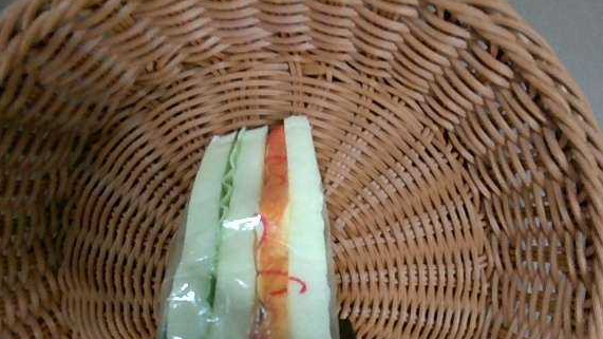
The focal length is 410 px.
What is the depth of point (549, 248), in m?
0.184
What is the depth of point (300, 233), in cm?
14.8
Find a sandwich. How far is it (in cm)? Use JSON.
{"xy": [252, 261], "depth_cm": 13.9}
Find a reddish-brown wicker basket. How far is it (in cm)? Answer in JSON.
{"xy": [443, 155], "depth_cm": 20.3}
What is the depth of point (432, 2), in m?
0.155
